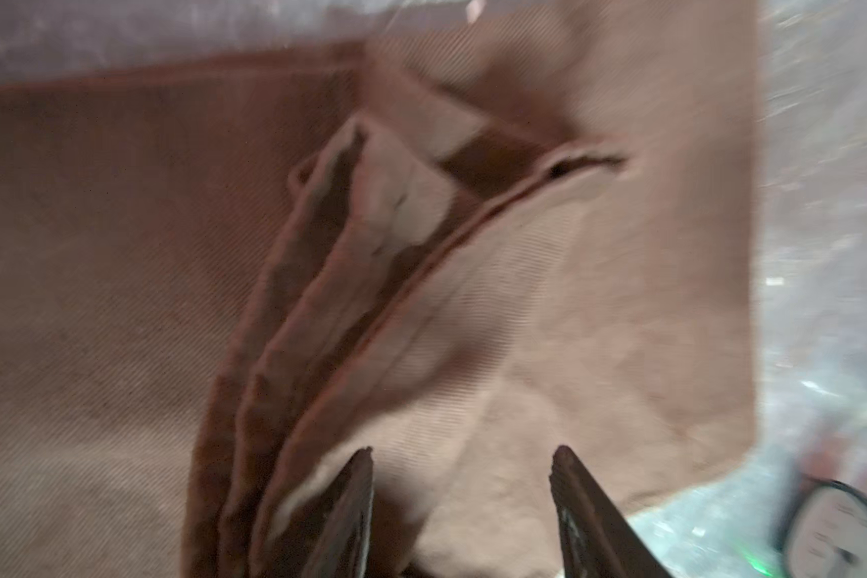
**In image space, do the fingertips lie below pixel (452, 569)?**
no

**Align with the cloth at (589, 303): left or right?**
right

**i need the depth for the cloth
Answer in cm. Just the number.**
13.4

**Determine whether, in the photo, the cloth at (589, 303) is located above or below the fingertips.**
above

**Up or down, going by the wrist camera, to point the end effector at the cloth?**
up

